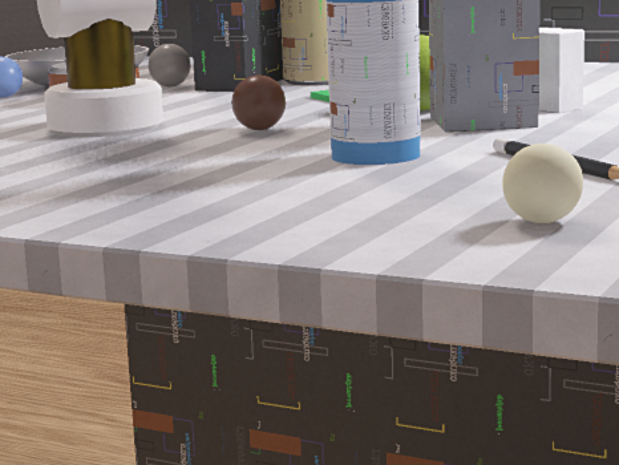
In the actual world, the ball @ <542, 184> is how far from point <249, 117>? 381 mm
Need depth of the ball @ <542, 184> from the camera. 672 mm
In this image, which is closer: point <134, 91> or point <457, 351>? point <134, 91>
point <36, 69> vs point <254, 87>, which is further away point <36, 69>
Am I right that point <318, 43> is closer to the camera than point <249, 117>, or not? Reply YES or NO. NO
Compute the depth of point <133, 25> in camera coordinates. 1046 mm
